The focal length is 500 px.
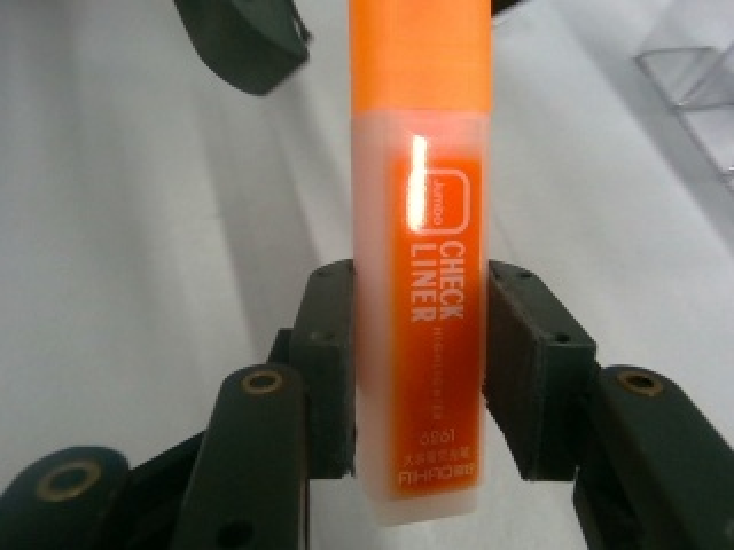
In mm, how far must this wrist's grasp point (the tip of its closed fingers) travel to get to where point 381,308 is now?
33

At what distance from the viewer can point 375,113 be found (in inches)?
3.02

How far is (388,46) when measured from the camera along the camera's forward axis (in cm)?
7.6

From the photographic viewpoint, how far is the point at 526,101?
0.227 meters

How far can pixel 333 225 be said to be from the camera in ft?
0.590

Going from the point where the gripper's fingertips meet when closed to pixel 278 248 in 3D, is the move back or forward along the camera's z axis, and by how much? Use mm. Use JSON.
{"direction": "forward", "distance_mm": 60}

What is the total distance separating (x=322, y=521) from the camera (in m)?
0.136

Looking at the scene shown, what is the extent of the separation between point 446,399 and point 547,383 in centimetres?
1.8

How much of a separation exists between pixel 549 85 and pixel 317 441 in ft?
0.724

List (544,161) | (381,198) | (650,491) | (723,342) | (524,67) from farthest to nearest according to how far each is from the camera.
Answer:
(524,67) > (544,161) > (723,342) > (381,198) > (650,491)

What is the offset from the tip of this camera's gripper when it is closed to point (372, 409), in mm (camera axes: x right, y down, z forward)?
(-10, 16, -29)

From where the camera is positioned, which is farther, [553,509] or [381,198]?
[553,509]

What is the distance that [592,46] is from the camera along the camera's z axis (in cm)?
25.5

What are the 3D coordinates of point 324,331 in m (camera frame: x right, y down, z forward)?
(-0.006, 0.008, 0.071)

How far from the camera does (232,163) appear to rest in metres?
0.185

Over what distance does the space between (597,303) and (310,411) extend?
147mm

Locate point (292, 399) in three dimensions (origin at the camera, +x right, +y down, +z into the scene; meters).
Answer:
(-0.009, 0.016, 0.063)

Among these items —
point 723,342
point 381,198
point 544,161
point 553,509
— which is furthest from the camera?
point 544,161

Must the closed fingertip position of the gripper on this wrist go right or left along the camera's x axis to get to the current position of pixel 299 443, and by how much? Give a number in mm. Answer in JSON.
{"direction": "left", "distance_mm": 18}

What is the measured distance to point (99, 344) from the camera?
0.149m

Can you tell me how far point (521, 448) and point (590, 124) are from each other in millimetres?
195

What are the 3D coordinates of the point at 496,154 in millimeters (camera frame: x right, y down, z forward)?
(54, -51, 208)

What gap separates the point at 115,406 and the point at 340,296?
9.6 centimetres

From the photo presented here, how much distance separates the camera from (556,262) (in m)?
0.188

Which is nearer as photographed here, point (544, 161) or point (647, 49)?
point (544, 161)

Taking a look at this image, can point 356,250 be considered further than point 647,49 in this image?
No
